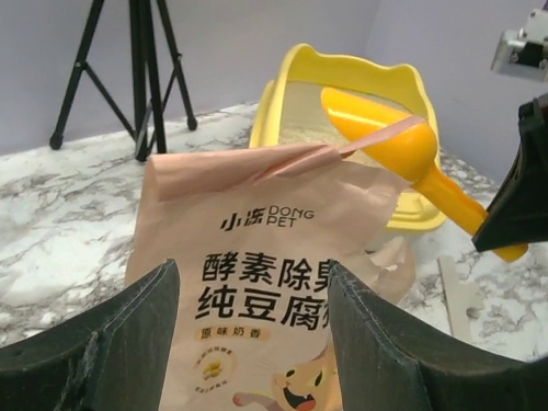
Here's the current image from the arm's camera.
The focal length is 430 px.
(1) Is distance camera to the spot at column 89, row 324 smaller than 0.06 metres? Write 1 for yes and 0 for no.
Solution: 0
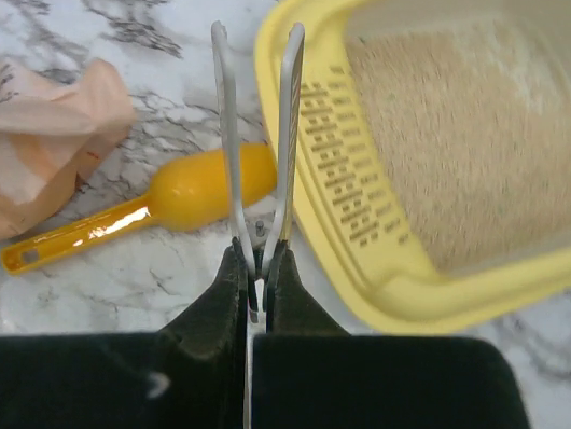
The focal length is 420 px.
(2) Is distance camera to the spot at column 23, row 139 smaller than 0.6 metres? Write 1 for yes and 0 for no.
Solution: 1
